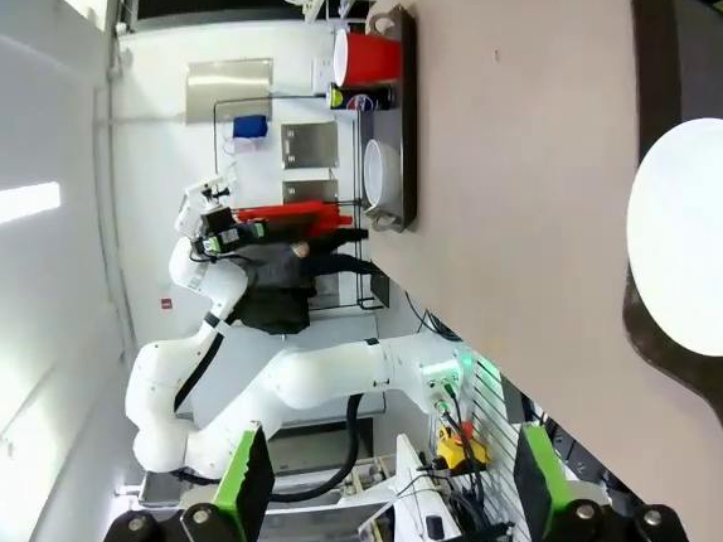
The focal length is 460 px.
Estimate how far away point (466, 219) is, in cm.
56.7
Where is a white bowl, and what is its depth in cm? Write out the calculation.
Position in the image: (382, 158)
Endpoints: (382, 143), (382, 203)
Span in pixels = 203 - 143 = 60 px
Actual span: about 10.2 cm
Distance from the camera = focal length * actual span / span in pixels = 460 * 10.2 / 60 = 78.2 cm
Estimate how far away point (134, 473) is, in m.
3.74
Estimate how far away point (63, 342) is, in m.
2.85
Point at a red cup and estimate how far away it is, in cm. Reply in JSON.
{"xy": [364, 58], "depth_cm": 63.8}
